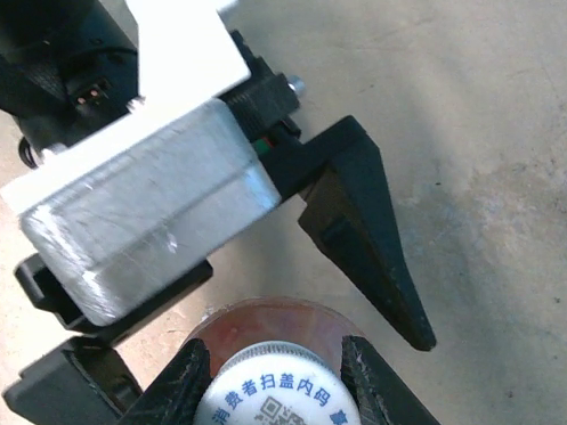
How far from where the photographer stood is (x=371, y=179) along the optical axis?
13.8 centimetres

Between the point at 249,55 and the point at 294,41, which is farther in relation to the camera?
the point at 294,41

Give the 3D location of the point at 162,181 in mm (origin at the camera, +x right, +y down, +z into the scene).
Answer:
(-21, -5, 76)

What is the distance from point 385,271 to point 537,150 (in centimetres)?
22.3

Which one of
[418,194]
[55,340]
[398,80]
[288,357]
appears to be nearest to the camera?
[288,357]

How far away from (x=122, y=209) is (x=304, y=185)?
0.269 ft

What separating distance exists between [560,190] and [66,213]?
1.024ft

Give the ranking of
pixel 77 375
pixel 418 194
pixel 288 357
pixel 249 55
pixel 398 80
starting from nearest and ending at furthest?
1. pixel 288 357
2. pixel 249 55
3. pixel 77 375
4. pixel 418 194
5. pixel 398 80

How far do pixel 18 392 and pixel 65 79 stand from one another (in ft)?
0.321

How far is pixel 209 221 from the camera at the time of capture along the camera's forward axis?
0.079 m

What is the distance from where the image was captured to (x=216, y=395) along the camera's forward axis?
0.236 ft

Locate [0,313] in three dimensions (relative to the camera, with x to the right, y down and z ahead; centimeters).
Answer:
(-16.6, 6.0, 25.6)

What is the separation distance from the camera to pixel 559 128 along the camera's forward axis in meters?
0.308

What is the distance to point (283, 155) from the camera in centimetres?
14.6

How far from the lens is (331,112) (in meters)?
0.303

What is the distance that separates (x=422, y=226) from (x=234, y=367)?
23.2 cm

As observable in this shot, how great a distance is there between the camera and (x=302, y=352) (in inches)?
3.07

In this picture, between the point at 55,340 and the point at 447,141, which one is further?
the point at 447,141

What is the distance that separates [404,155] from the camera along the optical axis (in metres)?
0.296

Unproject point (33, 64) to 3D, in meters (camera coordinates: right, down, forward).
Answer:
(-0.080, -0.047, 0.139)

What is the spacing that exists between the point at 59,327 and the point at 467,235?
0.253 metres

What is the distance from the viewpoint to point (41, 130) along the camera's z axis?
154 millimetres

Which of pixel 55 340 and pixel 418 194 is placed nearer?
pixel 55 340
